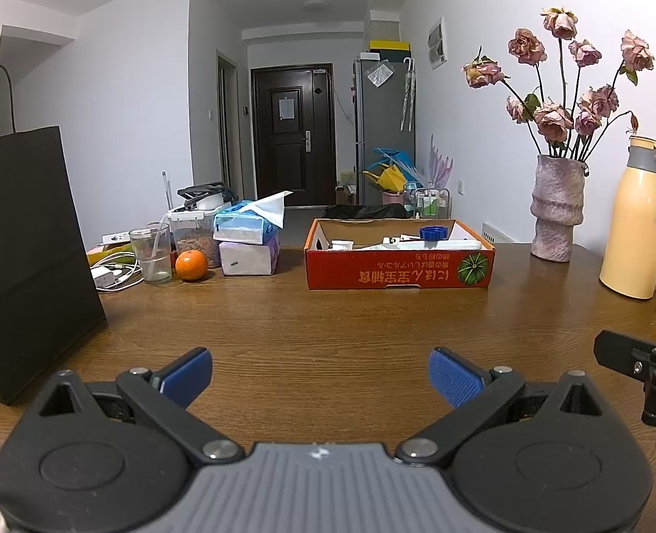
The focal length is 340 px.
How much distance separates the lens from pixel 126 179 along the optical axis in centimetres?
265.4

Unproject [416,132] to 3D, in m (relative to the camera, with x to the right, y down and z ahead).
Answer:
(0.839, -1.258, 2.970)

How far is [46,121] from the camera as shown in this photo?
2.381 metres

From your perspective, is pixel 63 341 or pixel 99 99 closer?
pixel 63 341

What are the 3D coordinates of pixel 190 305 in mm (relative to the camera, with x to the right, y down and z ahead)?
(-230, 65, 537)

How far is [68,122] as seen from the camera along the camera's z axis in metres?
2.413

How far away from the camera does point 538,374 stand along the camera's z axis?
336 millimetres

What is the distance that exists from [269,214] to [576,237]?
97.3cm

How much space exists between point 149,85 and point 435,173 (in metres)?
2.543

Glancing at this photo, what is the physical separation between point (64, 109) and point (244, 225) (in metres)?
3.371

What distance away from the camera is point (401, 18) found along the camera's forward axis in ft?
9.761

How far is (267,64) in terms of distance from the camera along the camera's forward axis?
13.892 ft

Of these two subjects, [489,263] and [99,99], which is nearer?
[489,263]

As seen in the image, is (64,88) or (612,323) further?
(64,88)

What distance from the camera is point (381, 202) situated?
3146 millimetres

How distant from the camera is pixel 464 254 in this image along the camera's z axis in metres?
0.544

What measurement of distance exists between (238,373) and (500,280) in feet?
1.637

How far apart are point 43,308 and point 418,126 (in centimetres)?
312.0

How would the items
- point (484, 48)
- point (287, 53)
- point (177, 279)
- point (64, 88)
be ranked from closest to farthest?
point (177, 279) < point (484, 48) < point (64, 88) < point (287, 53)

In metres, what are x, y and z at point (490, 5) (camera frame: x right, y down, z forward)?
(0.803, -1.274, 1.155)

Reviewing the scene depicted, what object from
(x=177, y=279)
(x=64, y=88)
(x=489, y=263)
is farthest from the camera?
(x=64, y=88)

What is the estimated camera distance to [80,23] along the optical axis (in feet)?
6.744

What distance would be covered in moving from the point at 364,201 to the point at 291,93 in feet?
7.643
